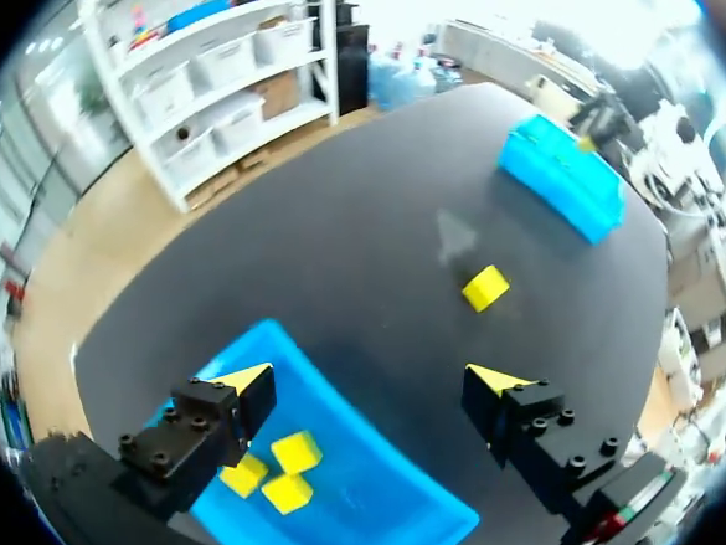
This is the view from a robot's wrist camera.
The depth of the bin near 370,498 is 175 mm.
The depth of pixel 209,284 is 270 mm.
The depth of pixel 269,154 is 1432 mm.
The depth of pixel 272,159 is 1411 mm.
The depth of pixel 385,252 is 288 mm.
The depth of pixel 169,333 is 242 mm.
